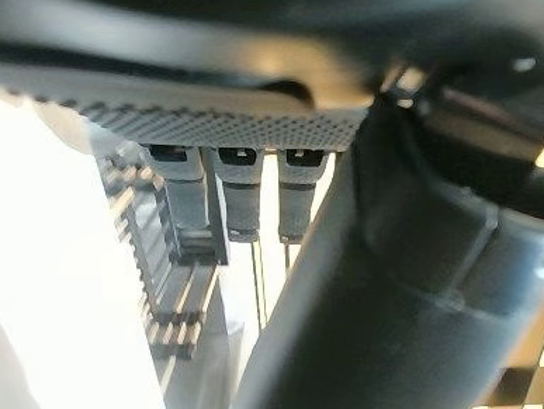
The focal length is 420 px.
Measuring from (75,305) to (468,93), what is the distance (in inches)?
5.21

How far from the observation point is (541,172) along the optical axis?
0.05m

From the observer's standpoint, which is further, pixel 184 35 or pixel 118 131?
pixel 118 131

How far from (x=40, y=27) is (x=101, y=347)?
0.415 feet

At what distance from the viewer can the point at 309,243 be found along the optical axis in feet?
0.20

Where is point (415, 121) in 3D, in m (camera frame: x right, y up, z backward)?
(0.017, 0.010, -0.052)

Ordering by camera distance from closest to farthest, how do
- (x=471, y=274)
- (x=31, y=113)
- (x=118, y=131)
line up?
(x=471, y=274), (x=118, y=131), (x=31, y=113)

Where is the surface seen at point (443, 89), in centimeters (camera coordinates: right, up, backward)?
(2.1, 1.4, -5.3)

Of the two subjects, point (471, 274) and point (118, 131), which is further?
point (118, 131)

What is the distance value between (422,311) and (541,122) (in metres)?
0.03

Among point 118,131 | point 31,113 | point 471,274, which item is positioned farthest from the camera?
point 31,113

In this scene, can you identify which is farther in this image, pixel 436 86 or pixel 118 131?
pixel 118 131

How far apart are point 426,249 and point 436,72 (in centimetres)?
2.2

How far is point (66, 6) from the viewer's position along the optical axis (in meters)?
0.05

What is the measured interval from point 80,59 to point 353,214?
0.129 feet

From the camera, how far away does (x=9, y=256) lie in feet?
0.39

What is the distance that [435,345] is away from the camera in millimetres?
50

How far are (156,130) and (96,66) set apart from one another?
0.02 metres

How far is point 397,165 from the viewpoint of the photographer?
0.05 m

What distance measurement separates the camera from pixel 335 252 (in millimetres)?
54

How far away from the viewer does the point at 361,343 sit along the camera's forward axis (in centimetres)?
5.3

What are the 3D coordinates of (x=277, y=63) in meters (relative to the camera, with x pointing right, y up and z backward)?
(0.001, 0.017, -0.057)

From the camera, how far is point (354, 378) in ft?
0.18
